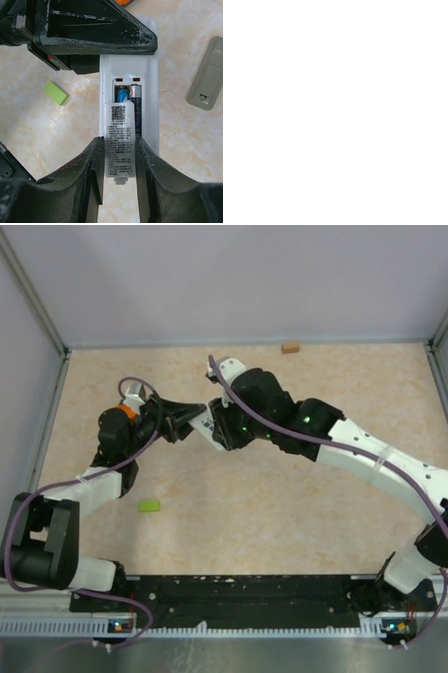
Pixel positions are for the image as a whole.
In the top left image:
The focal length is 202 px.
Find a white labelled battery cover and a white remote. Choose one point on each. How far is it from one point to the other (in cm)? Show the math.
White labelled battery cover: at (118, 140), depth ≈ 14.8 cm
White remote: at (128, 79), depth ≈ 15.7 cm
Offset in the image plane ≈ 4.7 cm
Depth offset = 15.7 − 14.8 = 0.9 cm
Total distance = √(offset in the image plane² + depth offset²) = √(4.7² + 0.9²) = 4.8 cm
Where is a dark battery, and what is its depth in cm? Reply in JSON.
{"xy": [135, 101], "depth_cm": 15.5}
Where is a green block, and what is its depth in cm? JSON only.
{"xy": [56, 93], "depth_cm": 40.7}
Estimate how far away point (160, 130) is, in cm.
38.4
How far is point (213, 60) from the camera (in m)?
0.354
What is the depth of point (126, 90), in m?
0.156
